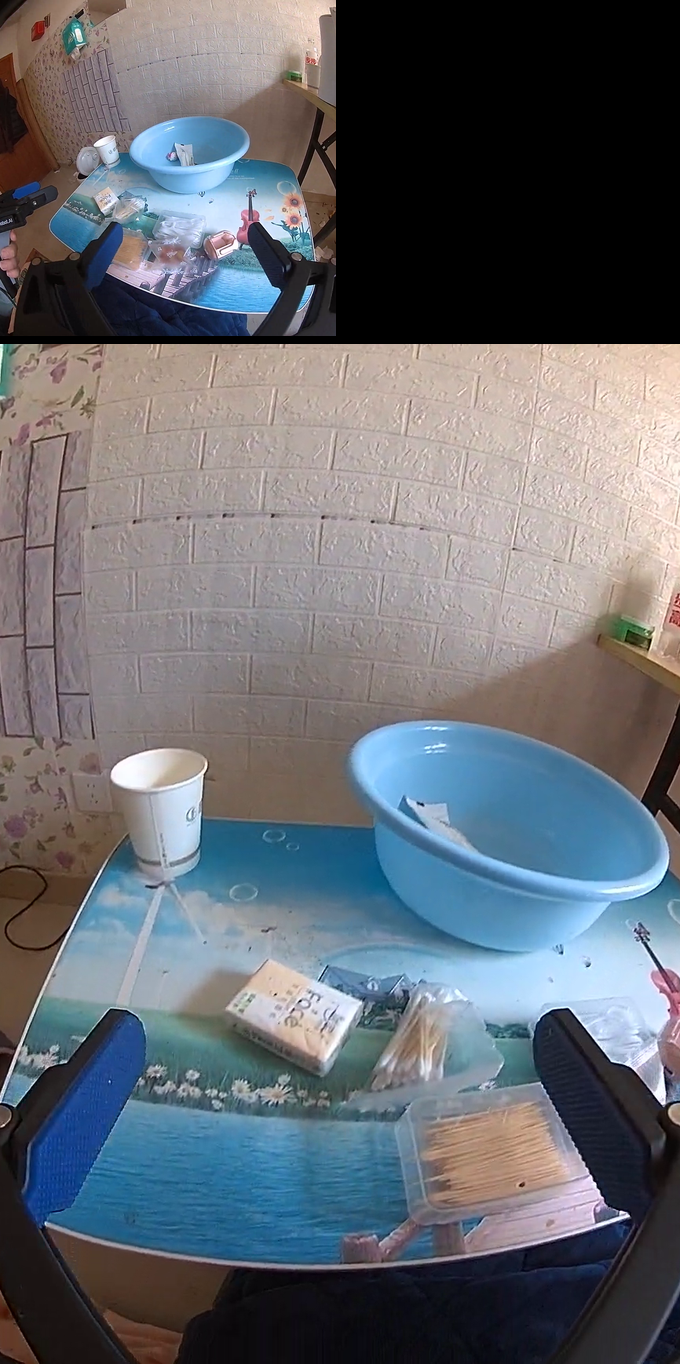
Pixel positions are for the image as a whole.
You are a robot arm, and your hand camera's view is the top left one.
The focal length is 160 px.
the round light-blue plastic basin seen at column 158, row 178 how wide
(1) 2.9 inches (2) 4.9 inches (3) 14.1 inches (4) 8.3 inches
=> (4)
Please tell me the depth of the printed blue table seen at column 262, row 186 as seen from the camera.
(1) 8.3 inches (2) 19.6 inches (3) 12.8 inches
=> (3)
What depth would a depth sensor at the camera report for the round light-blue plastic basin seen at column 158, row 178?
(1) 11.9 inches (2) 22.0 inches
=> (1)
